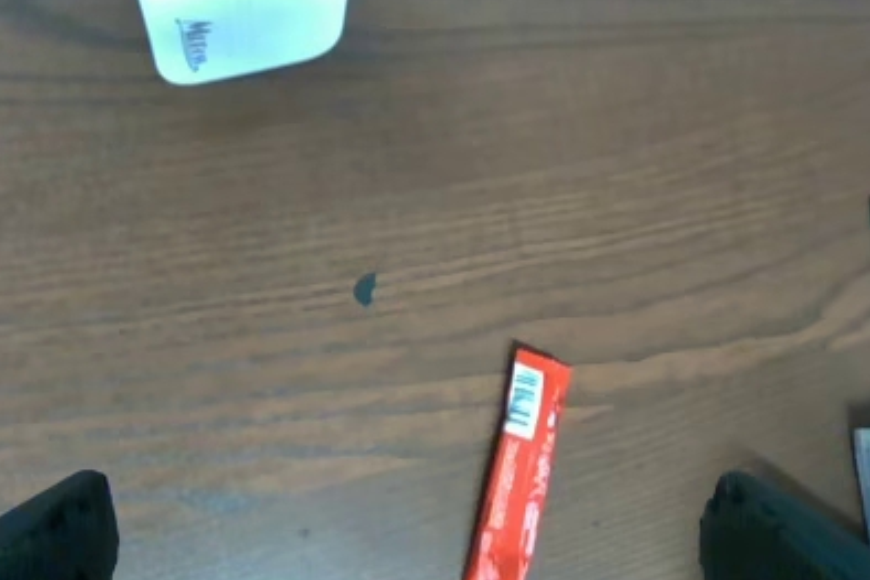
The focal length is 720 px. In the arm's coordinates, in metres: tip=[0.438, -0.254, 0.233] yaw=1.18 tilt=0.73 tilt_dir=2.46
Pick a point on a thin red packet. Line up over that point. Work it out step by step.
Thin red packet: at (506, 532)
Where the gripper would land: (267, 454)
Gap right in the image ≈ 0.109 m
Gap up in the image ≈ -0.034 m
Image right, in the arm's axes = (cos(yaw), sin(yaw)) = (cos(1.18), sin(1.18)) = (0.381, 0.925)
Image up, in the arm's axes = (-sin(yaw), cos(yaw)) = (-0.925, 0.381)
Move = gap right × image right + gap up × image up = 0.109 × (0.381, 0.925) + (-0.034) × (-0.925, 0.381) = (0.073, 0.088) m
Target = tip + move = (0.438, -0.254) + (0.073, 0.088) = (0.511, -0.166) m
Length of the move = √(0.073² + 0.088²) = 0.114 m
Lined up before the move (within 0.02 m)? 0.114 ≥ 0.02, so no
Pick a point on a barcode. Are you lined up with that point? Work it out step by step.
Barcode: at (526, 380)
Where the gripper would land: (267, 454)
Gap right in the image ≈ 0.120 m
Gap up in the image ≈ 0.035 m
Image right, in the arm's axes = (cos(yaw), sin(yaw)) = (cos(1.18), sin(1.18)) = (0.381, 0.925)
Image up, in the arm's axes = (-sin(yaw), cos(yaw)) = (-0.925, 0.381)
Move = gap right × image right + gap up × image up = 0.120 × (0.381, 0.925) + 0.035 × (-0.925, 0.381) = (0.013, 0.124) m
Target = tip + move = (0.438, -0.254) + (0.013, 0.124) = (0.451, -0.130) m
Length of the move = √(0.013² + 0.124²) = 0.125 m
Lined up (within 0.02 m)? 0.125 ≥ 0.02, so no
